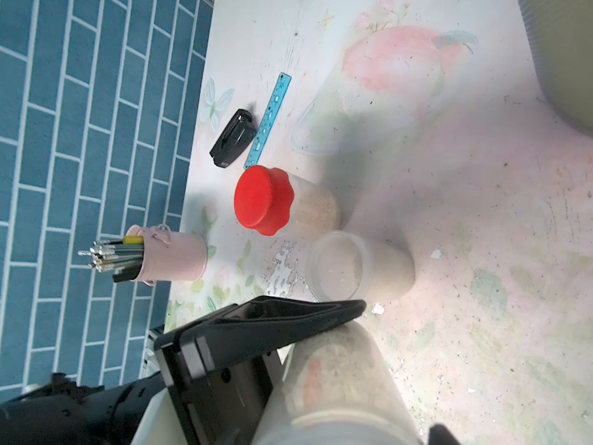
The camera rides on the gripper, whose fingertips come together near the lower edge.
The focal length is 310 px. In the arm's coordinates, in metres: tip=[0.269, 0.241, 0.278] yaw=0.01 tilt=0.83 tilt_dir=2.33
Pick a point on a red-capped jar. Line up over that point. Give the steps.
Red-capped jar: at (283, 206)
Where the gripper would land: (492, 343)
Offset right in the picture ≈ -0.177 m
Offset up in the picture ≈ 0.133 m
Picture right, in the arm's axes = (cos(yaw), sin(yaw)) = (cos(0.01), sin(0.01)) = (1.000, 0.010)
Picture up, in the arm's axes = (-sin(yaw), cos(yaw)) = (-0.010, 1.000)
Move = offset right × picture right + offset up × picture up = -0.177 × (1.000, 0.010) + 0.133 × (-0.010, 1.000) = (-0.178, 0.131) m
Target = tip + move = (0.269, 0.241) + (-0.178, 0.131) = (0.091, 0.372) m
Distance to move = √((-0.178)² + 0.131²) = 0.221 m
Lined up already (within 0.02 m)? 0.221 ≥ 0.02, so no
